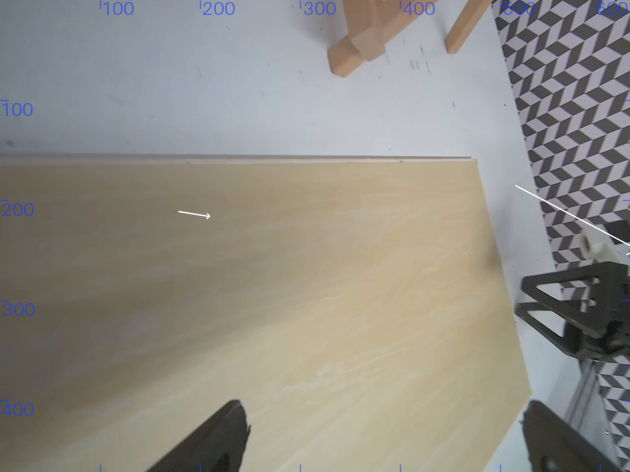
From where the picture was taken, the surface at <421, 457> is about 22.9 cm away.
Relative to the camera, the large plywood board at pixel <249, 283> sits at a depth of 18.1 cm.
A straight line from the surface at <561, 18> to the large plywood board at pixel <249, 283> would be 65.4 cm long.
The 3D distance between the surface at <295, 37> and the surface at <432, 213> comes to 20.0 cm.
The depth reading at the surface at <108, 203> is 15.4 cm.
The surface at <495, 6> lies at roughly 50.6 cm from the camera.
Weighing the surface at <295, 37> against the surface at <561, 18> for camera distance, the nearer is the surface at <295, 37>.
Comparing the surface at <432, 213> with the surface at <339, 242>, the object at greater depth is the surface at <432, 213>.
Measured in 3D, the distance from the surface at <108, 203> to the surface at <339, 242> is 13.8 cm.
